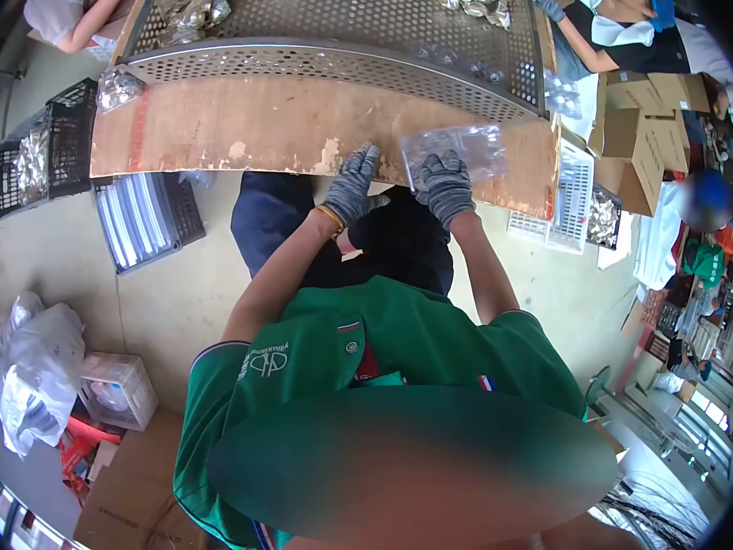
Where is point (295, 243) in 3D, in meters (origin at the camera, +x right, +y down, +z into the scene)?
(-0.104, -0.046, 0.408)

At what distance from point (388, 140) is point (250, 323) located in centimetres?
41.8

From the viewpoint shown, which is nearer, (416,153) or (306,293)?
(306,293)

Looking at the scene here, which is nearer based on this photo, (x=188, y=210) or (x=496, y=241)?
(x=188, y=210)

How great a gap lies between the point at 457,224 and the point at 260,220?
1.113 feet

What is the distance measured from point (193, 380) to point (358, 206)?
355 mm

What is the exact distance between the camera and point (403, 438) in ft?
0.596

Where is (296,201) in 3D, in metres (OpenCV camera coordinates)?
(-0.131, -0.141, 0.515)

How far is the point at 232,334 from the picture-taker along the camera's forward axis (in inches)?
13.15

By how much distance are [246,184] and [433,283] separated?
1.330ft

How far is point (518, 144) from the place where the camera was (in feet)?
1.904

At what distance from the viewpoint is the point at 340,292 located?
349 mm

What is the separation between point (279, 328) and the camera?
30.3 centimetres

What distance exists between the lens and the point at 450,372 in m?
0.209

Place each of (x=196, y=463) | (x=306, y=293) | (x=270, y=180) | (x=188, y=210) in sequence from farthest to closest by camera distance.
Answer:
(x=188, y=210), (x=270, y=180), (x=306, y=293), (x=196, y=463)

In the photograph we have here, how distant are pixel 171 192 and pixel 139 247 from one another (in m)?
0.202

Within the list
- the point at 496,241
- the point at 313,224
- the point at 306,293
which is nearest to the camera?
the point at 306,293

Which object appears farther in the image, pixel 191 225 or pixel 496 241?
pixel 496 241

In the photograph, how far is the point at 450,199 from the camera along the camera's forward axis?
1.407 ft

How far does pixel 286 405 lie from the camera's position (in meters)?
0.208

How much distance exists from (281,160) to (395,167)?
22.0 centimetres

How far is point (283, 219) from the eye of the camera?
495mm

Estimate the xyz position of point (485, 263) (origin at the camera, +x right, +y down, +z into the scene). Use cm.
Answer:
(18.3, -1.9, 41.0)
